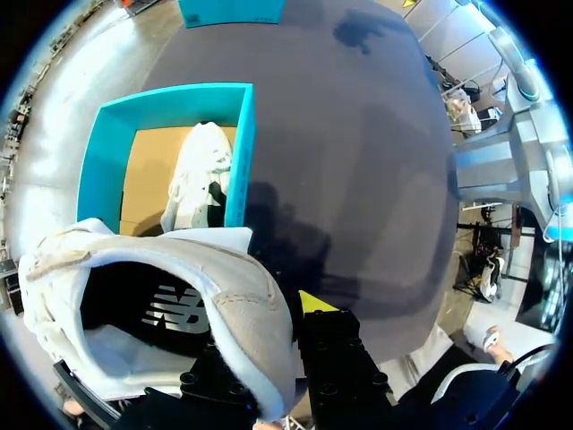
The depth of pixel (406, 189) is 39.4 centimetres.
The camera's distance to pixel (148, 88) comes out to 30.4 centimetres.
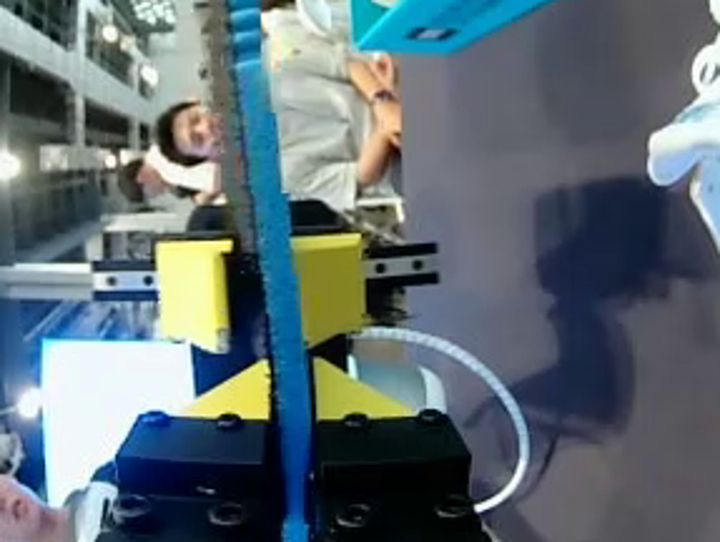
The depth of pixel (1, 71) is 555.9 centimetres.
The camera's distance to pixel (111, 101) comes out to 691.8 centimetres.
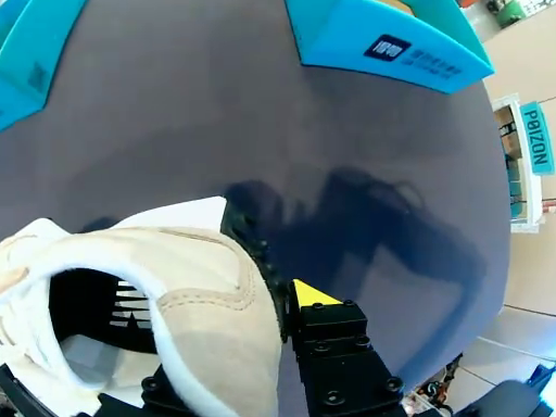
The depth of pixel (458, 154) is 34.9 centimetres.
The camera's distance to pixel (344, 267) comes out to 28.2 centimetres.
